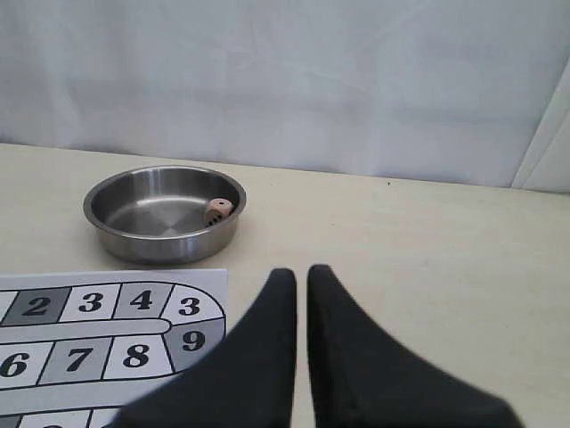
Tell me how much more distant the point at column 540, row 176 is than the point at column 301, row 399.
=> The point at column 540, row 176 is farther by 359 mm.
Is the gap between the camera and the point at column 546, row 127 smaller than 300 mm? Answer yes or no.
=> no
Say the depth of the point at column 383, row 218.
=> It's 596 mm away.
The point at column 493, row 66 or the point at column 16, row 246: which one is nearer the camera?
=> Going with the point at column 16, row 246.
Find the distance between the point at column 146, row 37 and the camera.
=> About 636 mm from the camera.
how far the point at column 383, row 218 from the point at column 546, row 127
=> I'd say 295 mm.
